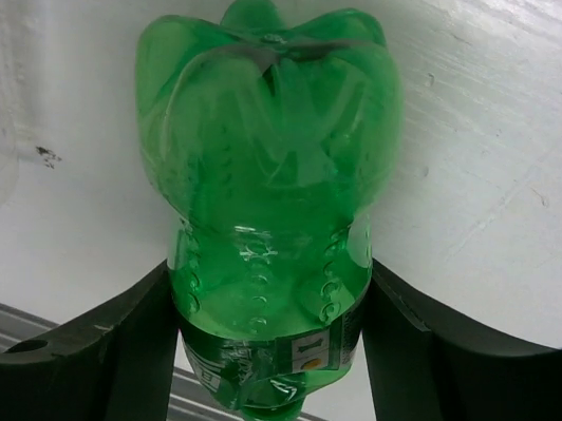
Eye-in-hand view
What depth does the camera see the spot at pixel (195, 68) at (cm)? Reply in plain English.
Relative to the camera, the spot at pixel (195, 68) sits at a depth of 8.1 cm.
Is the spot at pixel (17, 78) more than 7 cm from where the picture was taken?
yes
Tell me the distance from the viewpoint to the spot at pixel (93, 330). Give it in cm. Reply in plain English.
From where the picture was taken, the spot at pixel (93, 330) is about 8.3 cm away.
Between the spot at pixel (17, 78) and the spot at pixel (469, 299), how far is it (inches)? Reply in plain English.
The actual distance between the spot at pixel (469, 299) and the spot at pixel (17, 78) is close to 7.4 in.
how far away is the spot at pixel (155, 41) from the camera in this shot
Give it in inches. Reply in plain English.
The camera is separated from the spot at pixel (155, 41) by 3.6 in.
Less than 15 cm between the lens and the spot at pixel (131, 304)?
yes
